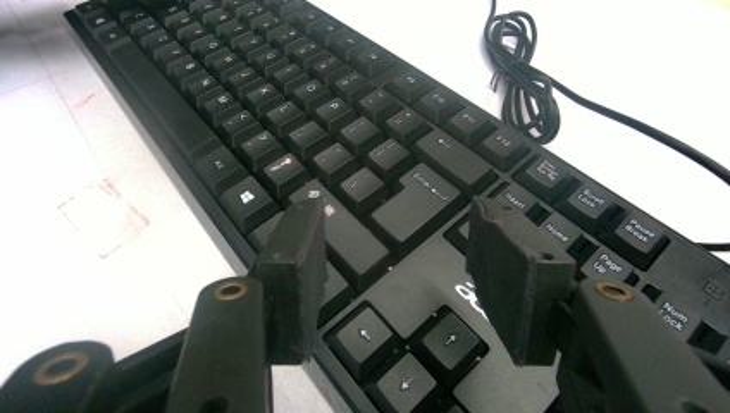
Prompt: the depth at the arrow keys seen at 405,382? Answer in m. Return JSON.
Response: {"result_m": 0.111}

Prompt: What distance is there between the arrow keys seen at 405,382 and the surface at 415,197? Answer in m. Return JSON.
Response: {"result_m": 0.067}

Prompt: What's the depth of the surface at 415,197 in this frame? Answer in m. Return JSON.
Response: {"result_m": 0.147}

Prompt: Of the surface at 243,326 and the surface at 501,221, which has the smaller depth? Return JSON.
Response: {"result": "surface at 243,326"}

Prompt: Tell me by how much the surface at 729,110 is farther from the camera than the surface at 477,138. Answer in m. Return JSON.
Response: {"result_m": 0.039}

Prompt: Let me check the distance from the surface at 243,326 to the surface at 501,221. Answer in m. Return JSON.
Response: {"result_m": 0.058}

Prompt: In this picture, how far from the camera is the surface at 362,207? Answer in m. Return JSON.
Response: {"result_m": 0.148}

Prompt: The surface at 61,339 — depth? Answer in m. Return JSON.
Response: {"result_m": 0.139}

